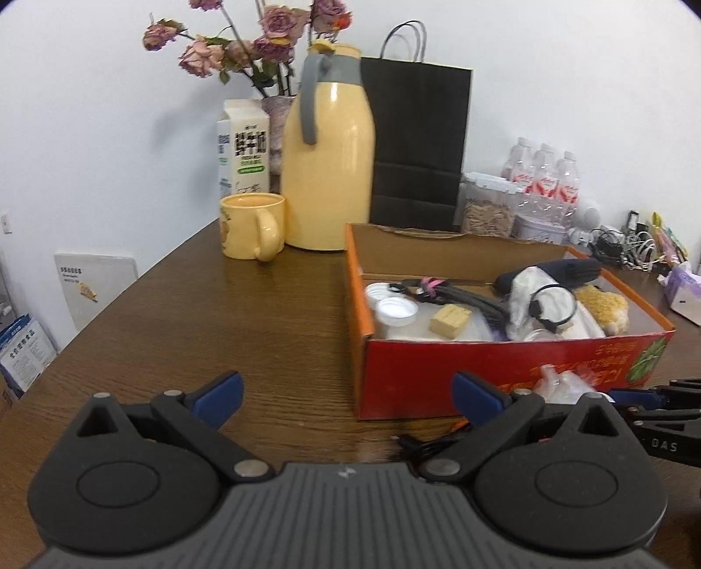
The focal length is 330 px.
1. Pick the farther one: pixel x=510, y=286 or pixel x=262, y=374.
As for pixel x=510, y=286 and pixel x=262, y=374, the farther away is pixel x=510, y=286.
2. For the log: distance between the box at x=503, y=363 and pixel x=262, y=374 (mm)?
The box at x=503, y=363 and pixel x=262, y=374 are 178 millimeters apart.
3. Where along the depth axis is the box at x=503, y=363, counting from the camera (mm)?
From the viewpoint of this photo, the box at x=503, y=363 is 188 millimeters away.
4. Now find how far pixel x=510, y=286 is from pixel x=272, y=93. Answer in mm.
From pixel x=272, y=93 to pixel x=510, y=286 it is 517 millimeters.
5. pixel x=295, y=272 further from lens than pixel x=272, y=93
No
6. Guess how far pixel x=92, y=418 is from the lens. Answer in mm.
The camera is separated from pixel x=92, y=418 by 67 millimeters.
7. Say how far pixel x=295, y=272 is from pixel x=363, y=366. Answer in mm.
The vector from pixel x=295, y=272 to pixel x=363, y=366 has a length of 250 millimeters.
8. How far is pixel x=399, y=344 to pixel x=92, y=418 (mm)?
The direct distance between pixel x=399, y=344 and pixel x=92, y=418 works out to 149 millimeters.
